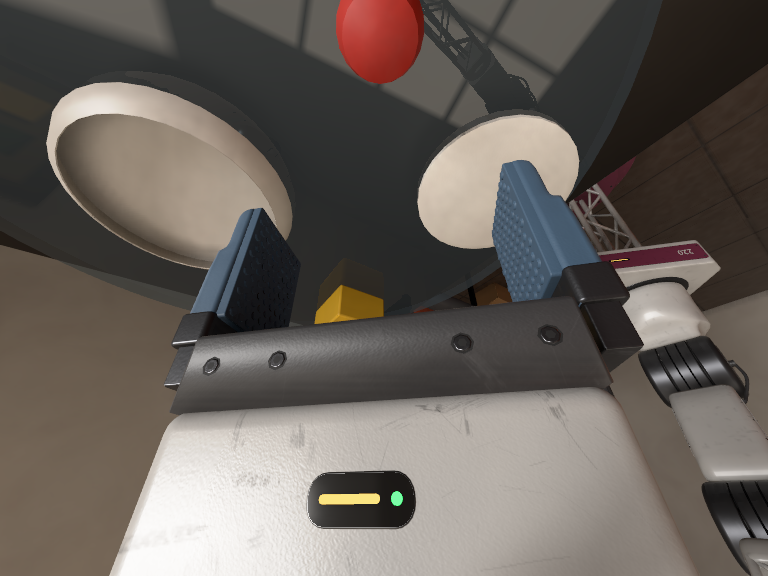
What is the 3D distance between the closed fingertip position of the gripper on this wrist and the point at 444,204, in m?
0.41

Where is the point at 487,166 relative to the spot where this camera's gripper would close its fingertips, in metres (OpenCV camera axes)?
(0.160, -0.158, 0.319)

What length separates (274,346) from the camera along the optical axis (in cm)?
7.2

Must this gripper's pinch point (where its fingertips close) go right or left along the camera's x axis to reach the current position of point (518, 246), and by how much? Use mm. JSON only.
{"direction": "right", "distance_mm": 46}

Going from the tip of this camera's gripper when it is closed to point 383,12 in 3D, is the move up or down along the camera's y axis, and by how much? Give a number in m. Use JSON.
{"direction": "up", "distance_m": 0.225}

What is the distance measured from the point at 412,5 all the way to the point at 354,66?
0.07 m

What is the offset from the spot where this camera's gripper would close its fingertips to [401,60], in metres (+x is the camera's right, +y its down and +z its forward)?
(0.018, -0.205, 0.170)

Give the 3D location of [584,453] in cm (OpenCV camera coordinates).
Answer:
(3.3, 2.7, 4.7)

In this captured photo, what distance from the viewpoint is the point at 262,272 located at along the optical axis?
114 millimetres

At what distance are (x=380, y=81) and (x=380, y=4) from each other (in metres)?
0.06

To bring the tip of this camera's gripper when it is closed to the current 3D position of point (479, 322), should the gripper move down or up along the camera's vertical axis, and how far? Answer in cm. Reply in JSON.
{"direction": "down", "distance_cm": 3.7}

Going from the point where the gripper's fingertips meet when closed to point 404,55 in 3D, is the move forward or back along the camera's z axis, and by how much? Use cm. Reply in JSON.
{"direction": "forward", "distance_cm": 16.7}

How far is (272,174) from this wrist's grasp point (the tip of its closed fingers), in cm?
38.7

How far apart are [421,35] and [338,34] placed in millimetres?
85

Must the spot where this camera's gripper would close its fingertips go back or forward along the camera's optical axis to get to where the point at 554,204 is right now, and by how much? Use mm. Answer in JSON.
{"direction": "back", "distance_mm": 40}

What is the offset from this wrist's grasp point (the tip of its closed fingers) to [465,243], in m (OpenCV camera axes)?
(0.165, -0.061, 0.458)

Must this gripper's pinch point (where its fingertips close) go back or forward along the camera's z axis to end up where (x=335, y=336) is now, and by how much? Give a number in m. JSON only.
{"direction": "back", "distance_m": 0.058}

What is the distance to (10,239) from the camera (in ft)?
2.15

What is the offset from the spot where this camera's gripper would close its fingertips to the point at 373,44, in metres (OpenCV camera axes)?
(-0.010, -0.210, 0.156)

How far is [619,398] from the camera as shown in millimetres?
2602
